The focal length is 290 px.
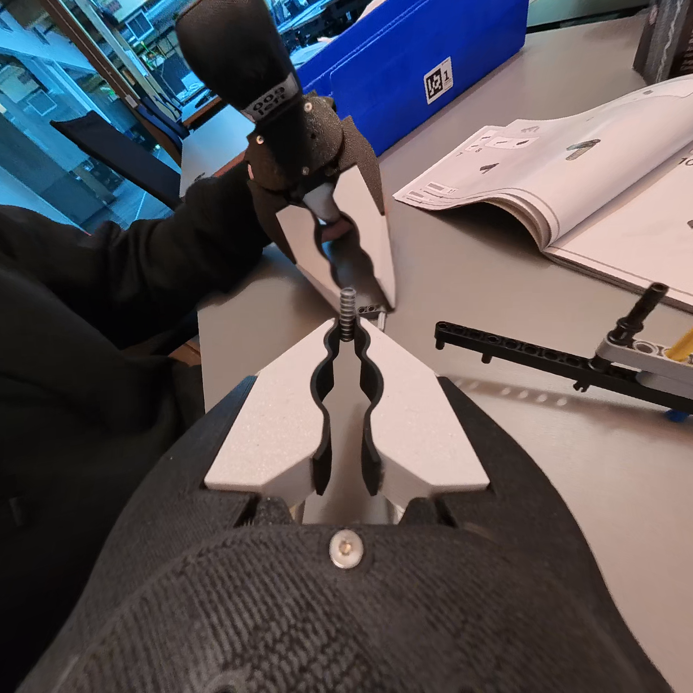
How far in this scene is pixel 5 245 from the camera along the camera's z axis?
277 millimetres

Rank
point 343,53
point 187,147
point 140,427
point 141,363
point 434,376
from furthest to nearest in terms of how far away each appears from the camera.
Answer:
point 187,147, point 343,53, point 141,363, point 140,427, point 434,376

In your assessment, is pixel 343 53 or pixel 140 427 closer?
pixel 140 427

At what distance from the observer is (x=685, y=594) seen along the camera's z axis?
0.09 meters

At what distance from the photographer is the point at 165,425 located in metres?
0.25

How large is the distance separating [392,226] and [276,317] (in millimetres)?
143

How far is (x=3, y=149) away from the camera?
3.67m

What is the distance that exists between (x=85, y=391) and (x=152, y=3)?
22.446ft

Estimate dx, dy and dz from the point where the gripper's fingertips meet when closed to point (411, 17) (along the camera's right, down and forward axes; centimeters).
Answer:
(6.9, -33.2, 15.4)

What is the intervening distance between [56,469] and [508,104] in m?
0.52

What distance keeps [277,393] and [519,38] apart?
1.817 feet

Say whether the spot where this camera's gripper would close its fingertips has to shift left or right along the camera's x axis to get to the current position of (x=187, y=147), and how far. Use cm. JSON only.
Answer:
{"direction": "left", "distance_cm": 63.4}

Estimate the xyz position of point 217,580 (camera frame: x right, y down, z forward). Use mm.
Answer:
(-20, 37, 46)

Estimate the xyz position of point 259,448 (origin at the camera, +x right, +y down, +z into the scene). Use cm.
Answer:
(-2.1, 2.5, 7.1)

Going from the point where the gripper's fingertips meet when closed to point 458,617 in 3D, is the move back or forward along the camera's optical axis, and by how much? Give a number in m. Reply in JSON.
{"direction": "back", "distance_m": 0.110}

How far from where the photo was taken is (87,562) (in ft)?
0.58

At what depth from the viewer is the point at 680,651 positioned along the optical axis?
0.09 metres

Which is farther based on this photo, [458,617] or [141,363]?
[141,363]

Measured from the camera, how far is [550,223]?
170 mm

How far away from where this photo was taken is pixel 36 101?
4099 millimetres

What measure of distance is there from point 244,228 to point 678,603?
1.199 feet

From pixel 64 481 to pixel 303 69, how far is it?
59.0cm

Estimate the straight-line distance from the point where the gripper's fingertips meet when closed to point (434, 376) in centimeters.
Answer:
6.9

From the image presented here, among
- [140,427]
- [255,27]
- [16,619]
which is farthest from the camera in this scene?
[140,427]

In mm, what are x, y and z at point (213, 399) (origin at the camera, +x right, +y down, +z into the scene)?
(-115, 46, 250)

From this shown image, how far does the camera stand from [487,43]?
359 millimetres

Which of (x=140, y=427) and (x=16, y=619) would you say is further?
(x=140, y=427)
